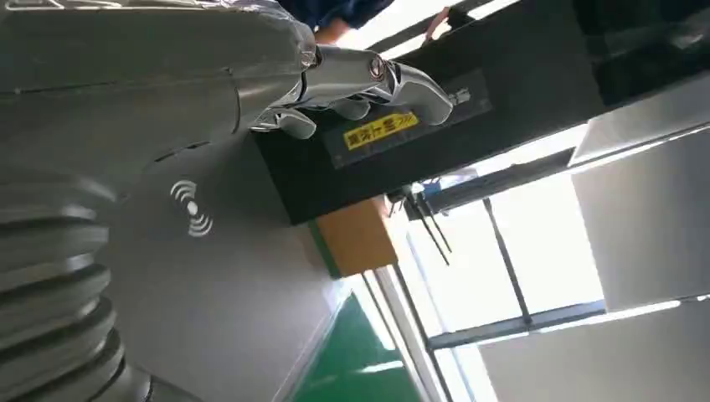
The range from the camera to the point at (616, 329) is 8.2 ft.
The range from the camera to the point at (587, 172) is 7.7 ft.
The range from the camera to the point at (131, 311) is 0.8 ft.
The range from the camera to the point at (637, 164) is 7.4 ft.
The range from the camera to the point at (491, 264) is 9.3 ft.
